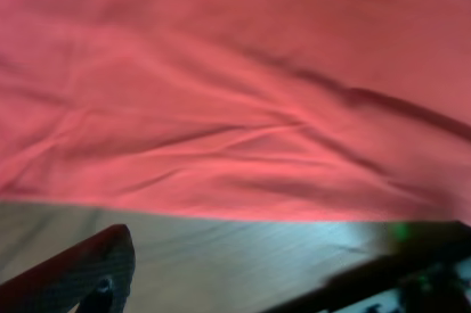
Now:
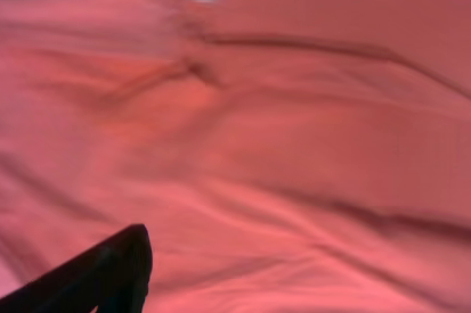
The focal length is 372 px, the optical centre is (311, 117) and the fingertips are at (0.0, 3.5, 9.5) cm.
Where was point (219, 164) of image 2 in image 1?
[176, 11]
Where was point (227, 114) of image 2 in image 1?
out of view
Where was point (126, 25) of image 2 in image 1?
out of view
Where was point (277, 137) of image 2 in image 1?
out of view
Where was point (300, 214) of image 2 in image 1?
[261, 78]
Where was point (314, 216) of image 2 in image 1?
[276, 81]
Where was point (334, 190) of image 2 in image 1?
[302, 55]
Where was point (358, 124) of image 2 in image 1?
out of view
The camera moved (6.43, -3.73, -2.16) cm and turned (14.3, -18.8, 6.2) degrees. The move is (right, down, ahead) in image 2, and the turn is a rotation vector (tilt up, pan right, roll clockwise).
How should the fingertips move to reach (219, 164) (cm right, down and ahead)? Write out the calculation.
In image 1: (176, 11)
Lens distortion: small
Corrected for the turn = (176, 11) rotated by (-14.3, 18.8, -6.2) degrees = (301, 118)
Disparity in x = 301 - 219 = 82 px
Pixels from centre = 301 - 311 = -10 px
Depth = (focal length * move right - pixels from centre * move ahead) / disparity = (372 * 6.43 - (-10) * (-2.16)) / 82 = (2391.96 - 21.6) / 82 = 2370.36 / 82 = 28.9 cm
Right of the camera = (x - centre x) * depth / focal length = (219 - 311) * 28.9 / 372 = -7.1 cm
Down from the camera = (y - centre y) * depth / focal length = (164 - 117) * 28.9 / 372 = 3.7 cm
Offset = (right, down, depth) - fingertips = (-7.1, 3.7, 28.9) - (0.0, 3.5, 9.5) = (-7.1, 0.2, 19.4) cm
Is that point where the fingertips would close? no
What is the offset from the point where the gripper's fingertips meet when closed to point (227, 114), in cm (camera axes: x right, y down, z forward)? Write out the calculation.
In image 1: out of view, so can't triangulate
Estimated depth: about 28.8 cm
Right of the camera = (x - centre x) * depth / focal length = (227 - 311) * 28.8 / 372 = -6.5 cm
Down from the camera = (y - centre y) * depth / focal length = (114 - 117) * 28.8 / 372 = -0.2 cm
Offset = (right, down, depth) - fingertips = (-6.5, -0.2, 28.8) - (0.0, 3.5, 9.5) = (-6.5, -3.7, 19.3) cm
Is that point where the fingertips would close? no
